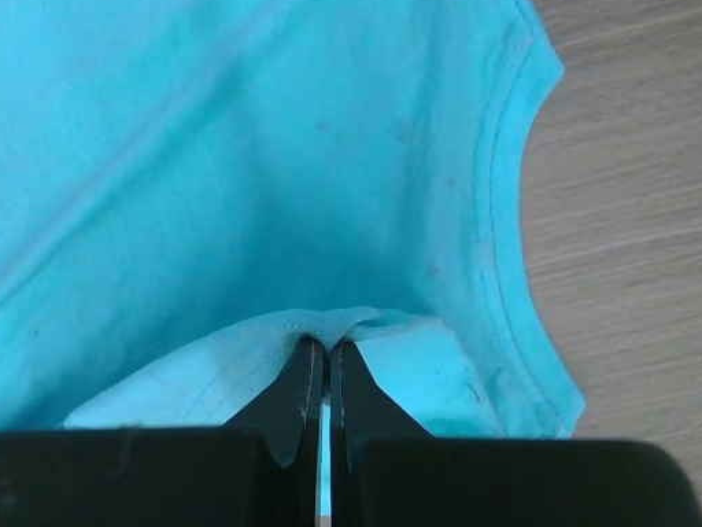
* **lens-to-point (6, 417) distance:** 264 mm
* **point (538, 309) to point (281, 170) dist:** 134 mm
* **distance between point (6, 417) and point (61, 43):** 183 mm
